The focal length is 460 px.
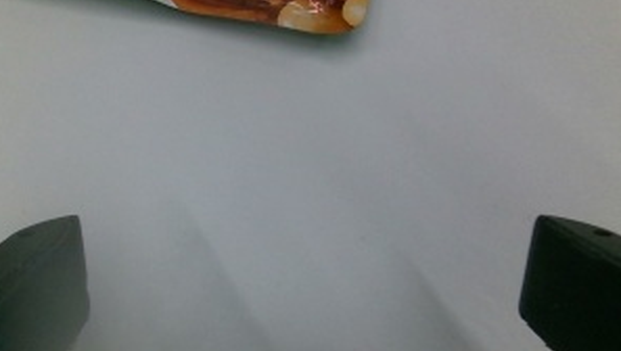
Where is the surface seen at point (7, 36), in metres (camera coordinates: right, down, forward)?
(-0.116, -0.054, 0.165)

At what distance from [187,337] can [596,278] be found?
0.300 ft

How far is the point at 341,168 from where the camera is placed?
148 mm

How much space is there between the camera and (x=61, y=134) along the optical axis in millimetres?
144

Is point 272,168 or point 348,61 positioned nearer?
point 272,168

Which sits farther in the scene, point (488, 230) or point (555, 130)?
point (555, 130)

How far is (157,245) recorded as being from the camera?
0.420 feet

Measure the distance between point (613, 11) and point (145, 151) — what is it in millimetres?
190

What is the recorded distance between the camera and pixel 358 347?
0.119 m

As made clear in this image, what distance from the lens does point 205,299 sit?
0.122m

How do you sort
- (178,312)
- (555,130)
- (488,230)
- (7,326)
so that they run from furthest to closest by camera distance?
1. (555,130)
2. (488,230)
3. (178,312)
4. (7,326)

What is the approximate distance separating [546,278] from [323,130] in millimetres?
84

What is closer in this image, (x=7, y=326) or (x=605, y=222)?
(x=7, y=326)

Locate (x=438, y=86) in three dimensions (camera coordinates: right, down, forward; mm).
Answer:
(44, -31, 169)

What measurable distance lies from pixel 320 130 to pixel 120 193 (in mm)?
68

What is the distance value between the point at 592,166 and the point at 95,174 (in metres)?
0.160

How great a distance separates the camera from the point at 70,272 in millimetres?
80

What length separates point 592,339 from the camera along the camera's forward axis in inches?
3.11

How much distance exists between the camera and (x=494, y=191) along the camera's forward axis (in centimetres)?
14.8

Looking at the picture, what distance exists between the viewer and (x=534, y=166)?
155 mm

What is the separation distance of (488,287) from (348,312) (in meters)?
0.041

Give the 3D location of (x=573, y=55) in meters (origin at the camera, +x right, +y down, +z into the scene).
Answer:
(0.097, -0.044, 0.183)

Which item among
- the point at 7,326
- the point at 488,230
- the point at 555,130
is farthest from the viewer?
the point at 555,130
